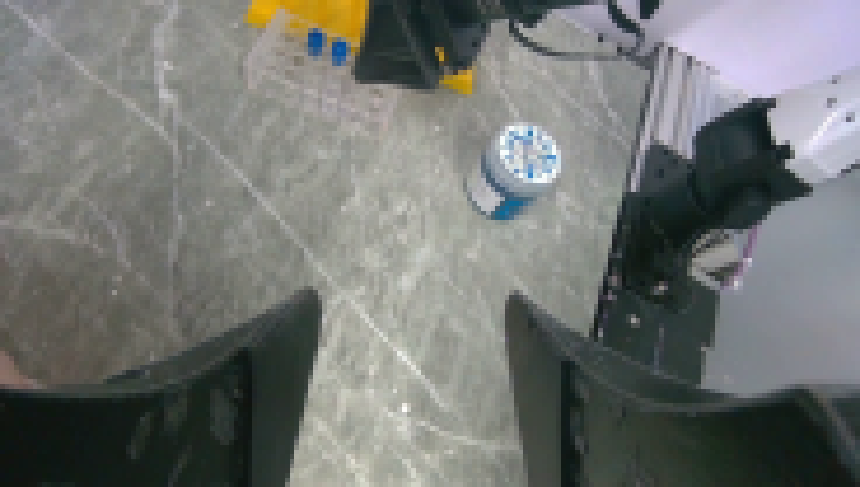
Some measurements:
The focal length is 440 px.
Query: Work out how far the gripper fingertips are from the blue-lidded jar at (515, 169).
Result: 23.9 centimeters
